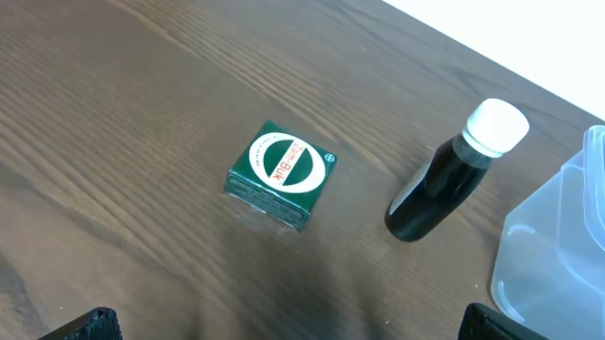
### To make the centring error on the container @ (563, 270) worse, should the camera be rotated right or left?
left

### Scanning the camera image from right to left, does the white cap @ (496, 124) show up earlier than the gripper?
yes

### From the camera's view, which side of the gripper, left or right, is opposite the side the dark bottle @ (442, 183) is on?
left

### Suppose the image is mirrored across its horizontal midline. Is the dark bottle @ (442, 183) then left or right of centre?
right

